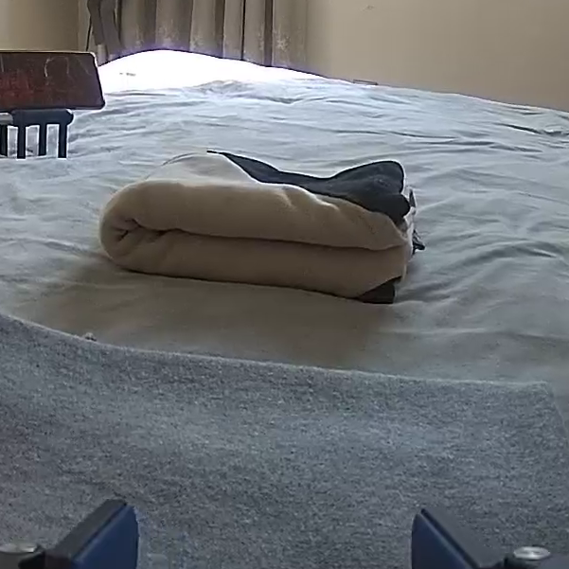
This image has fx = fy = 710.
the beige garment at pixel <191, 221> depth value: 0.420 meters
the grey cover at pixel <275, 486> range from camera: 0.227 meters
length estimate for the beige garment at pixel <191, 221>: 0.185 meters
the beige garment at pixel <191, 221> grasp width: 0.061 meters
